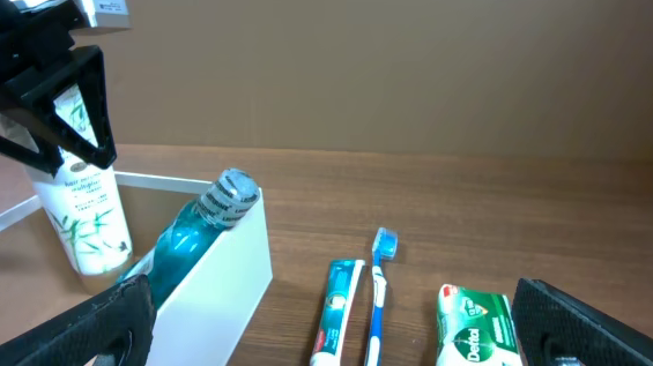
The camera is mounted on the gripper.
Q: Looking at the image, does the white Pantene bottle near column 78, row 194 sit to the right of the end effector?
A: no
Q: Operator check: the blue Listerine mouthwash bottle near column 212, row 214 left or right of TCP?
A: left
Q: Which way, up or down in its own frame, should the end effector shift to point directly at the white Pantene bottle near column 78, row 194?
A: down
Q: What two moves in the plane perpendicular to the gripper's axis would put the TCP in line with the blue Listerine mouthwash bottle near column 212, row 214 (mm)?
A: 89 mm left, 68 mm down
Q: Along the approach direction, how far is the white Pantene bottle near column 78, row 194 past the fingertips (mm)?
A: 192 mm
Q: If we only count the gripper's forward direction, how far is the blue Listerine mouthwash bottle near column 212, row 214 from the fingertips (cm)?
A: 14.0 cm
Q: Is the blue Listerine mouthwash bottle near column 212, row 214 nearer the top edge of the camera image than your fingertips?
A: yes
